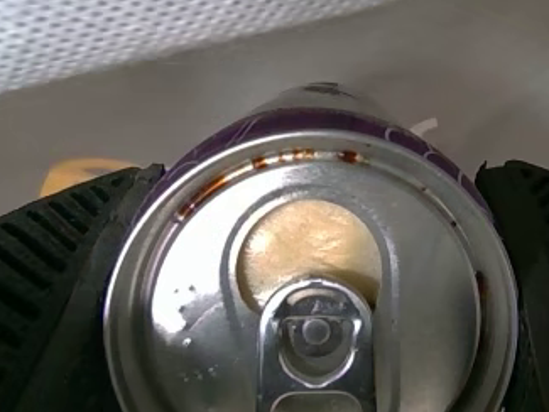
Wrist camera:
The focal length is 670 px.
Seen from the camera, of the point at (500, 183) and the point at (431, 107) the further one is the point at (431, 107).
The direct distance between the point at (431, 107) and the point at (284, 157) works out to 224 millimetres.
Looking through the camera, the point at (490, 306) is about 90 millimetres away.
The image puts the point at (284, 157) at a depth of 88 millimetres.
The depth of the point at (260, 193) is 89 millimetres.
